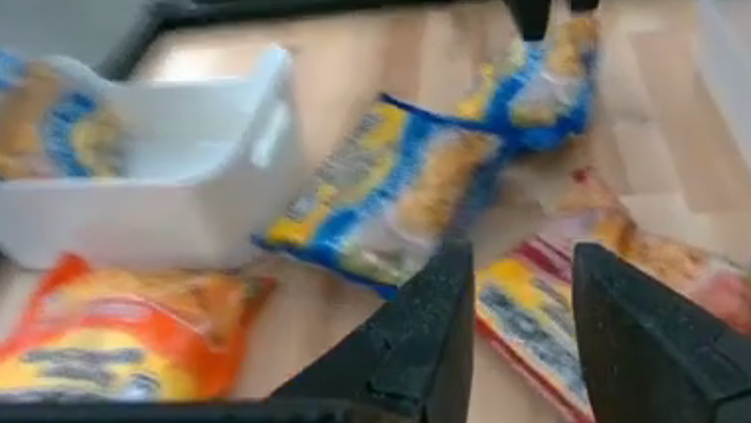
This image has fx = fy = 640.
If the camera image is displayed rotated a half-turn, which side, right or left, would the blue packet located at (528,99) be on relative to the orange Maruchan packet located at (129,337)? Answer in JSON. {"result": "left"}
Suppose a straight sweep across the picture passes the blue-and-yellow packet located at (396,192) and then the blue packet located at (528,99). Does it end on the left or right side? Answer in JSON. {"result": "right"}
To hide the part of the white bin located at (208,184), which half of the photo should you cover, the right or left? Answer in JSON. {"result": "left"}
